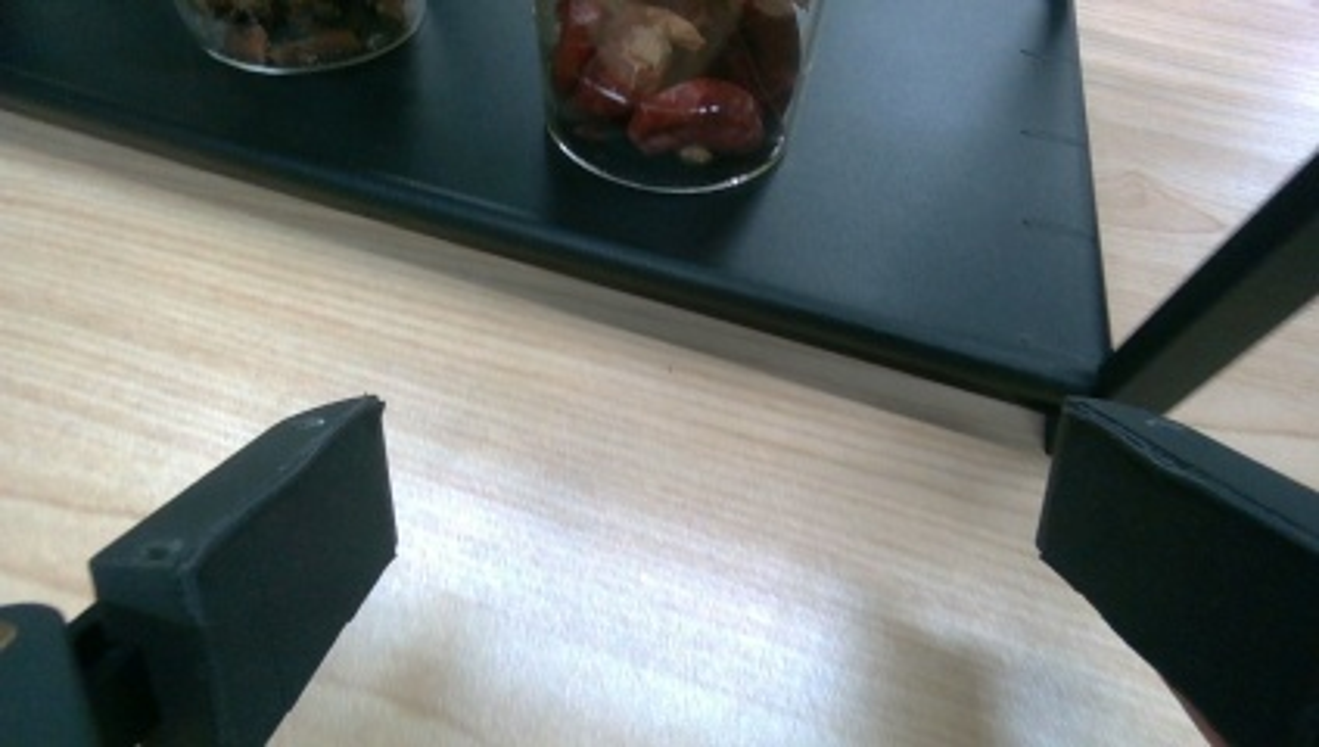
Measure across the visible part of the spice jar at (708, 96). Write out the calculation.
Actual span ≈ 5.9 cm
Edges: (545, 96), (797, 96)
Span in pixels = 797 - 545 = 252 px
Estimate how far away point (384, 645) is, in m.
0.105
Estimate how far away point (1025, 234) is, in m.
0.157
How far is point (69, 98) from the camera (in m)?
0.161
